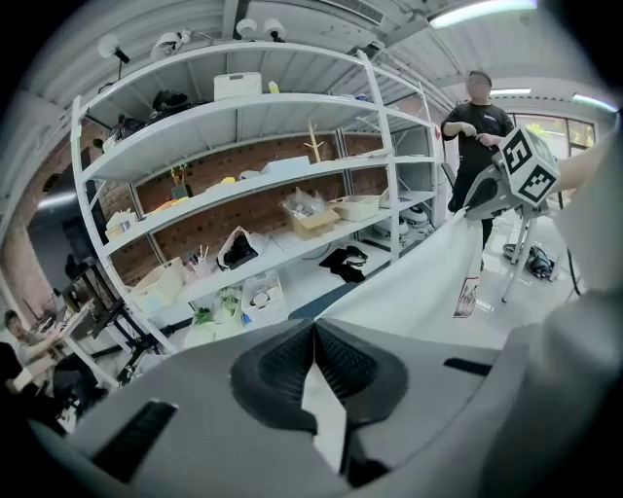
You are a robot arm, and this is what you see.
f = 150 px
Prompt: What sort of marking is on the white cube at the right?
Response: It has black-and-white square marker patterns on its faces.

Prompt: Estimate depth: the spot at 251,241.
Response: ~77.8 centimetres

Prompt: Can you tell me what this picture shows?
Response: A fisheye view from a gripper shows its dark jaws pinching some pale material in a room with cluttered white shelves, a person in dark clothes standing at the right and another person seated at the far left.

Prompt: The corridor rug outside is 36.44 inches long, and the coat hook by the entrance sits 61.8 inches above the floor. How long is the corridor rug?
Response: 36.44 inches

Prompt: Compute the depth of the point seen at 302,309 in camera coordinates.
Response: ~65.5 centimetres

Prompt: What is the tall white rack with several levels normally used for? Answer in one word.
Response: Storage

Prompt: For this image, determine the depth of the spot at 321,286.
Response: ~112.2 centimetres

